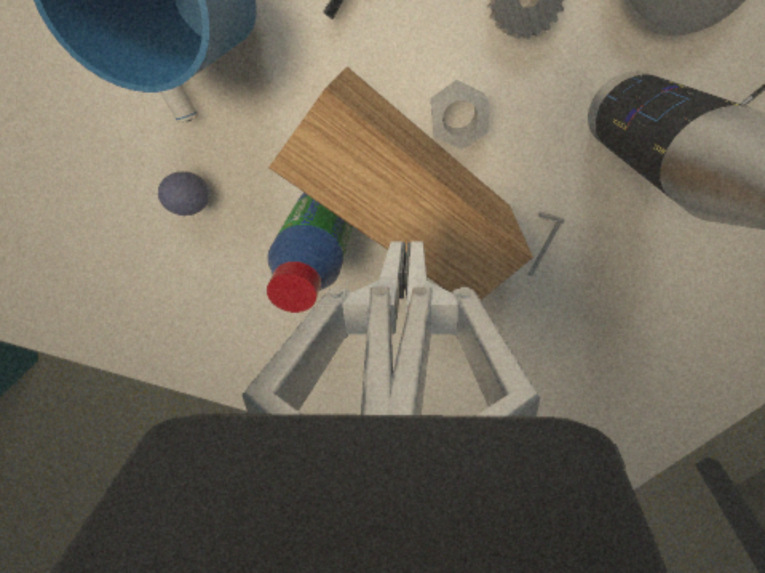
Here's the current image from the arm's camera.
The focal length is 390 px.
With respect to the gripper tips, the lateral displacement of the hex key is 4 inches right.
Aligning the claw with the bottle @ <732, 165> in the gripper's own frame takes 5 inches right and 1 inch up.
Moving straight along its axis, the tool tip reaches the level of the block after 3 inches.
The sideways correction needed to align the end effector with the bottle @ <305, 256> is 3 inches left.
